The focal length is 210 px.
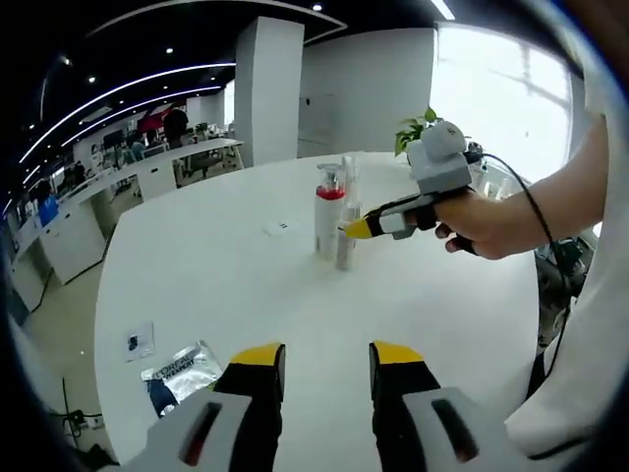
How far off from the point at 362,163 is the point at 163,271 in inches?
39.89

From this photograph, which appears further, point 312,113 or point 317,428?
point 312,113

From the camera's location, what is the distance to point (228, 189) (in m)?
0.661

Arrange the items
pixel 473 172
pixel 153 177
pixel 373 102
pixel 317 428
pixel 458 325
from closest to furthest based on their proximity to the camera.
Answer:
pixel 317 428, pixel 458 325, pixel 473 172, pixel 153 177, pixel 373 102

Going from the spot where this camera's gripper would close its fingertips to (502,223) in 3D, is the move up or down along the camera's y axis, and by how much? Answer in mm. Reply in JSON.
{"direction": "up", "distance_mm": 76}

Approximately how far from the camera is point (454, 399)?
0.046 metres

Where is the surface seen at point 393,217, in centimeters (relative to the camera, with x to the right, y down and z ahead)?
(8.0, -3.7, 23.0)

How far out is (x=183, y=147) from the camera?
2200 millimetres

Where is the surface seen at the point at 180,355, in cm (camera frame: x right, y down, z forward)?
(-19.1, 14.0, 20.0)

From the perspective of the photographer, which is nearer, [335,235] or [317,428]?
[317,428]

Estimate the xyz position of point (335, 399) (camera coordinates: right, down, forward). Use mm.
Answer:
(12, 166, 186)

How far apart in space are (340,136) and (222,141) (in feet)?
5.573

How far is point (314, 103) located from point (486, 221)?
3599 mm

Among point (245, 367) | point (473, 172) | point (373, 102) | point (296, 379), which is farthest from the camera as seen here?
point (373, 102)

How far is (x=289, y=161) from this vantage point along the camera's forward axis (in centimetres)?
98.2

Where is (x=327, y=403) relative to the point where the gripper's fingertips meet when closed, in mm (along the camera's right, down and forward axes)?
(6, 118, 57)

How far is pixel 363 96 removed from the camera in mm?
2241

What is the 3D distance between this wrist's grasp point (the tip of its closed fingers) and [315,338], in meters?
0.143

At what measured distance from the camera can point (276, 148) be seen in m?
2.496

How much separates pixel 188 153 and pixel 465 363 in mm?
2411

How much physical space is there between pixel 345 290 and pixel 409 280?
0.394ft

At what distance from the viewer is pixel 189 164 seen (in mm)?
2389

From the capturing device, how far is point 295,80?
2.034 meters

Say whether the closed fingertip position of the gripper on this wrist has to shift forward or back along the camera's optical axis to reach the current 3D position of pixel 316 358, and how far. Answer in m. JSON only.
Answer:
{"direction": "forward", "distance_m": 0.104}

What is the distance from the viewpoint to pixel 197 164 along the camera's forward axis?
2.493 metres

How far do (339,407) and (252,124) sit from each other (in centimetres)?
270.4

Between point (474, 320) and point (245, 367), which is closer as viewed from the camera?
point (245, 367)
